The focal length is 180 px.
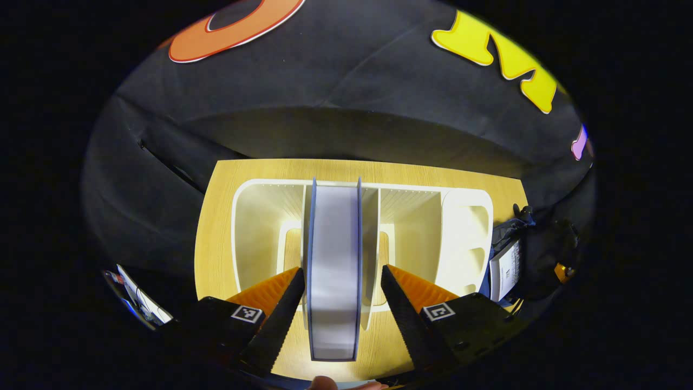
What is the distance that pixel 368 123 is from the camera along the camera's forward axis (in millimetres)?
297

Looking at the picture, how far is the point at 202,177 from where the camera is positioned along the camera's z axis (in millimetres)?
483

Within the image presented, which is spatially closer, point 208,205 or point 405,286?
point 405,286

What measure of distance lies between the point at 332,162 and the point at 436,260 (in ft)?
1.114

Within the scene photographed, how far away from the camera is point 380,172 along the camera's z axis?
0.418m

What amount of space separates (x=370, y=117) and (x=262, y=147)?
0.883 feet

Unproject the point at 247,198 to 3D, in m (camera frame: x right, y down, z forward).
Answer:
(-0.124, 0.002, 0.190)

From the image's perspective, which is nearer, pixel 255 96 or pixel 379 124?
pixel 255 96

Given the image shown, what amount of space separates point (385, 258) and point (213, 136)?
515mm

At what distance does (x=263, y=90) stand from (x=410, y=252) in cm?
40.0

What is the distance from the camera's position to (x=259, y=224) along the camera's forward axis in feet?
0.749

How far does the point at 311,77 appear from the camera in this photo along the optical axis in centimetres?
19.8

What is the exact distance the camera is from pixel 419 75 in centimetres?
17.9

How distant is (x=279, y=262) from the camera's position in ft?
0.976

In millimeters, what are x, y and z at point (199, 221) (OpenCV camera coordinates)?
(-374, 70, 314)

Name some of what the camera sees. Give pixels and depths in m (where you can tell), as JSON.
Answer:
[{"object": "bench", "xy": [216, 227], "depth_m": 0.315}, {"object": "upright book", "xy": [334, 271]}, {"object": "white bookshelf", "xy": [254, 216], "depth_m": 0.214}]

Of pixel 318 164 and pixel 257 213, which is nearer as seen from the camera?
pixel 257 213

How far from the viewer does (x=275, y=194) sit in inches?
8.46
